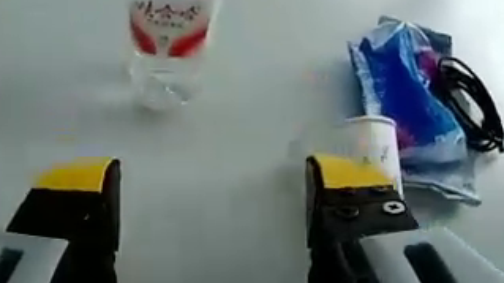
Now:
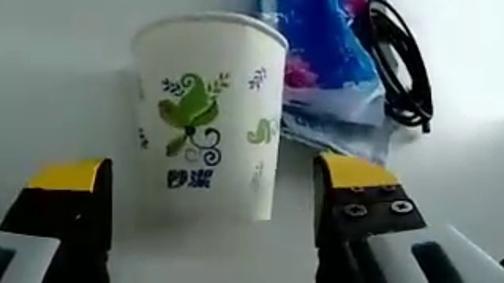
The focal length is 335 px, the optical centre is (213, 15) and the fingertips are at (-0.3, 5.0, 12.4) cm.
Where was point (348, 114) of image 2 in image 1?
[441, 158]
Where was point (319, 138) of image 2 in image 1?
[424, 180]
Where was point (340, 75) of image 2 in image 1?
[430, 130]
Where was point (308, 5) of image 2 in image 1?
[395, 80]
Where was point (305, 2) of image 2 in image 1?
[392, 78]
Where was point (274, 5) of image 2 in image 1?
[372, 90]
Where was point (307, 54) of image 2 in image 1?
[402, 119]
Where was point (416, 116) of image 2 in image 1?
[491, 142]
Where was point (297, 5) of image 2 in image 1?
[387, 83]
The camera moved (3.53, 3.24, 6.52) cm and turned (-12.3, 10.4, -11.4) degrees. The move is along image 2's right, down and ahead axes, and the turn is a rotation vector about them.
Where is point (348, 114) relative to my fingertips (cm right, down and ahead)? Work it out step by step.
Same point in image 1: (441, 158)
Lens distortion: too large to triangulate
Depth by eye ≈ 18.2 cm
Right of the camera ≈ 8.0 cm
Down from the camera ≈ 5.9 cm
Offset = (right, down, depth) - fingertips = (8.0, 5.9, 18.2) - (-0.3, 5.0, 12.4) = (8.3, 0.9, 5.8) cm
Between the fingers? no
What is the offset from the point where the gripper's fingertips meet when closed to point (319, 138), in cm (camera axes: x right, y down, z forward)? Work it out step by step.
Same point in image 1: (424, 180)
Lens distortion: too large to triangulate
Depth by eye ≈ 16.7 cm
Right of the camera ≈ 5.8 cm
Down from the camera ≈ 6.7 cm
Offset = (right, down, depth) - fingertips = (5.8, 6.7, 16.7) - (-0.3, 5.0, 12.4) = (6.1, 1.7, 4.3) cm
Between the fingers? no
